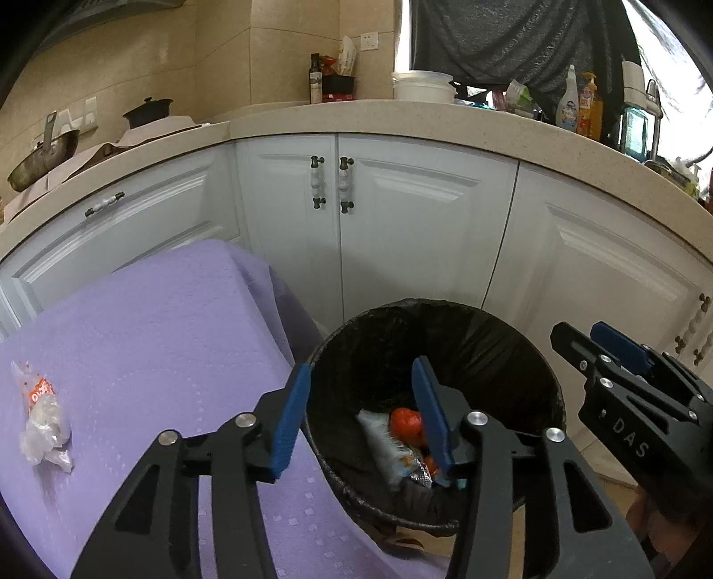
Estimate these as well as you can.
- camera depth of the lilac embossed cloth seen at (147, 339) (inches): 7.4
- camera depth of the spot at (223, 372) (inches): 6.7
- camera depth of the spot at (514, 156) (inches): 11.5
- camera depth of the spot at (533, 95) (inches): 21.4
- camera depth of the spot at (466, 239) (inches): 17.1
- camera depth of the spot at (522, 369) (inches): 11.1
